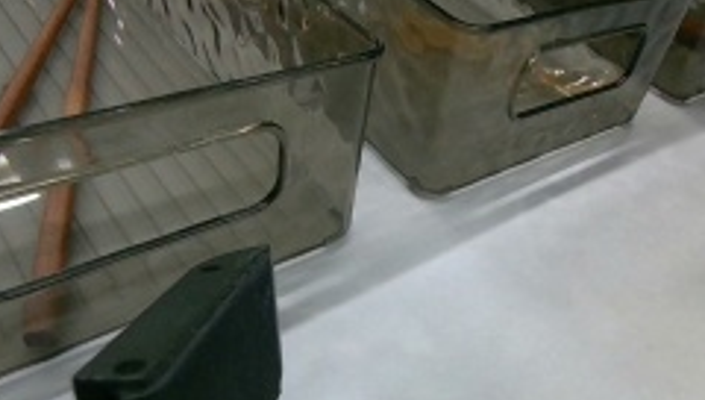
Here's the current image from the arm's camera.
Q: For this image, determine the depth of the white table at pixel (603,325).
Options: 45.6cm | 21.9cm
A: 21.9cm
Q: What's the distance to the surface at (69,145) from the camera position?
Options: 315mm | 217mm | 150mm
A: 150mm
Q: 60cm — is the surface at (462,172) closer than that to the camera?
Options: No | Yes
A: Yes
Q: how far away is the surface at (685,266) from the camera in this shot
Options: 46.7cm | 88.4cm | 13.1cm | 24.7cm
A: 24.7cm
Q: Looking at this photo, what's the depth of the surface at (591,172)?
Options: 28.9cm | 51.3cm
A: 28.9cm
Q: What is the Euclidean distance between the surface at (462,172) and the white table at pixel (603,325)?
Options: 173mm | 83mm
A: 83mm
